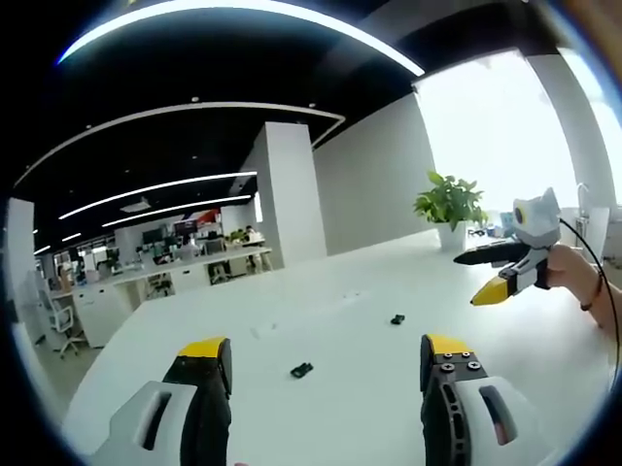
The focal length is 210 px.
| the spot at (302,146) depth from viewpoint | 2.59 metres |
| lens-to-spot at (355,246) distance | 3.24 metres |
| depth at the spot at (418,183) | 2.16 metres |
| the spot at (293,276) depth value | 0.78 metres |
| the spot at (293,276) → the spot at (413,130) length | 2.31 metres |
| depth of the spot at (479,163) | 1.53 metres |
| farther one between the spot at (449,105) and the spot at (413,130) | The spot at (413,130) |
